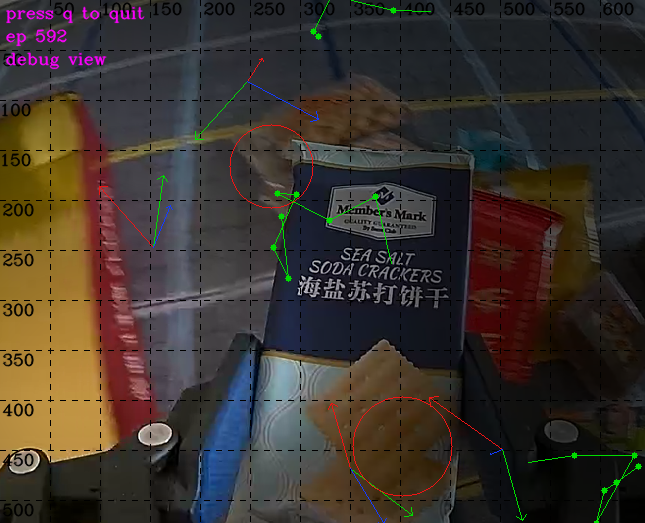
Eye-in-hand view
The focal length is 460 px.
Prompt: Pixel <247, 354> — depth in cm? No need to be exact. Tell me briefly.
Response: About 11 centimetres from the camera.

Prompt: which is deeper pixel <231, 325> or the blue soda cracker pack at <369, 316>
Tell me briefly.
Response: I'd go with pixel <231, 325>.

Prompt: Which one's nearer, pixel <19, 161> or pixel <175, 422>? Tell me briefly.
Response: I'd say pixel <175, 422>.

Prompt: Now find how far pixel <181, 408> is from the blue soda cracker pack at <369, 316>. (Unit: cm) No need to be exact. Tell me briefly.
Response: About 5 centimetres apart.

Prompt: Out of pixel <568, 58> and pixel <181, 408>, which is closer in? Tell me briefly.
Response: I'd say pixel <181, 408>.

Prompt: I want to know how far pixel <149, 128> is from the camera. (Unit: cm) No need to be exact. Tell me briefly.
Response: About 28 centimetres from the camera.

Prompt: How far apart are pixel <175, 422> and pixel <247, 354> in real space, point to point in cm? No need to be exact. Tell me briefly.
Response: I get 3 centimetres.

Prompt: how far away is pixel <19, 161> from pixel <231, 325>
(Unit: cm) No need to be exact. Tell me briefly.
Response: They're about 19 centimetres apart.

